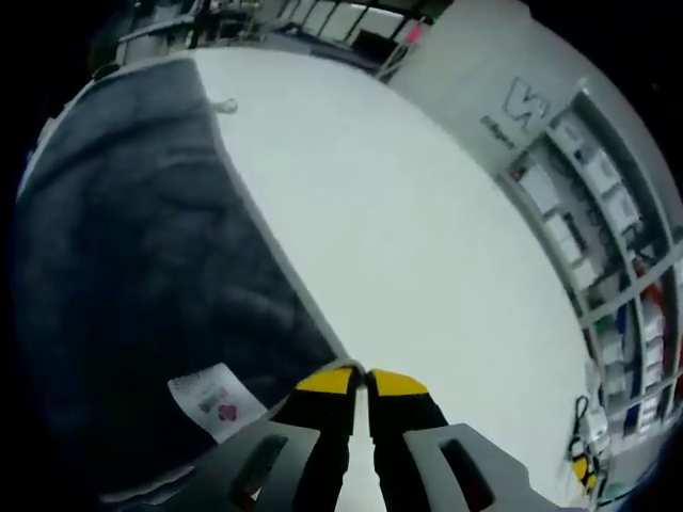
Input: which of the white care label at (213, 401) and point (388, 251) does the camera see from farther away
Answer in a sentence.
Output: That would be point (388, 251).
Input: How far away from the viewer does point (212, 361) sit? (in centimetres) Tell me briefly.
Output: Estimated at 8.9cm.
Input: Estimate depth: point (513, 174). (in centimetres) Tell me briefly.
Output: About 153.1cm.
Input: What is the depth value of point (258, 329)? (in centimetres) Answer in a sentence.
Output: It's roughly 11.2cm from the lens.
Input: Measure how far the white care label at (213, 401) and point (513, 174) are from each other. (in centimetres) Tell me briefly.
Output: ~224.8cm
